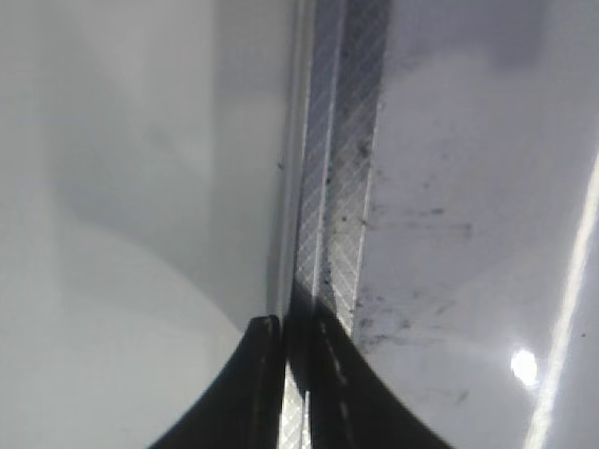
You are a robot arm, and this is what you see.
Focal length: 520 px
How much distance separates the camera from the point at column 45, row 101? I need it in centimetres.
about 9.6 cm

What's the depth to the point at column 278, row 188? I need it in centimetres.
about 11.1 cm

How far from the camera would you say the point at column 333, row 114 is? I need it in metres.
about 0.105 m

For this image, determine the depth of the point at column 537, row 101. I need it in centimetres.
about 11.3 cm

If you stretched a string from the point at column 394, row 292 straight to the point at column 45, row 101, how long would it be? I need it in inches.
about 3.3 in

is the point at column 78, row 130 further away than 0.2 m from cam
no

